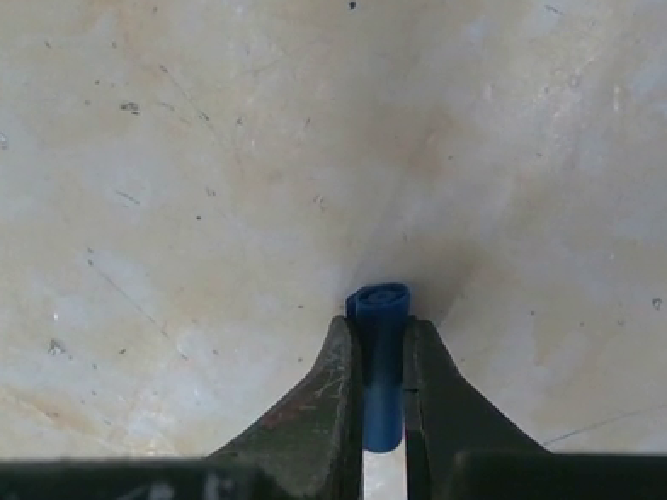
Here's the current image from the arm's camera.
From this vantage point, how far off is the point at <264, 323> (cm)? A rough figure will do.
16
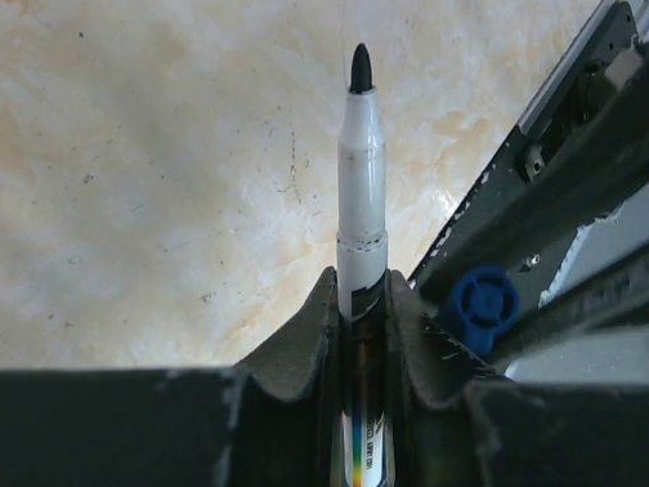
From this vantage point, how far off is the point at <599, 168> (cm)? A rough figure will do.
9
